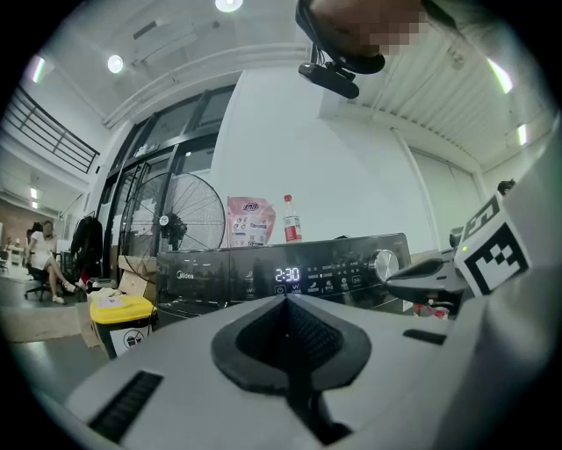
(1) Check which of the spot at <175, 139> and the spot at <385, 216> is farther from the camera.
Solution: the spot at <175, 139>
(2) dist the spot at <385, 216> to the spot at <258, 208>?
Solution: 114.4 centimeters
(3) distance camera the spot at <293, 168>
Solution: 111.4 centimeters
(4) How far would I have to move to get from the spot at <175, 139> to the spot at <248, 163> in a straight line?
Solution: 171.4 centimeters
